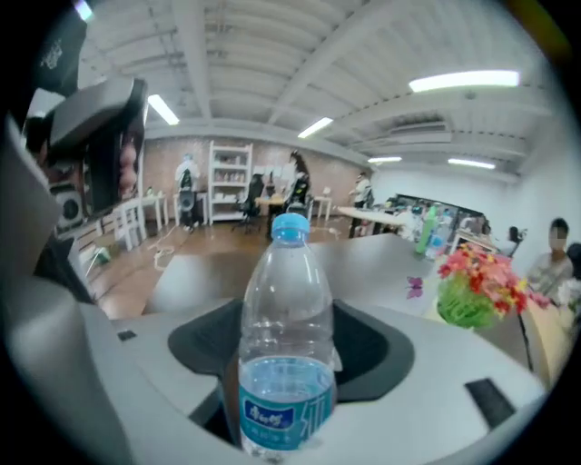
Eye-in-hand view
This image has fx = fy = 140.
The spot at pixel (x=321, y=193) is at a depth of 5.06 metres.
The spot at pixel (x=196, y=248) is at a depth of 2.15 metres.
The spot at pixel (x=211, y=291) is at a depth of 0.26 metres.
The spot at pixel (x=237, y=221) is at a depth of 3.68 metres.
The spot at pixel (x=326, y=180) is at a depth of 4.97 metres.
The spot at pixel (x=279, y=130) is at a depth of 3.44 metres.
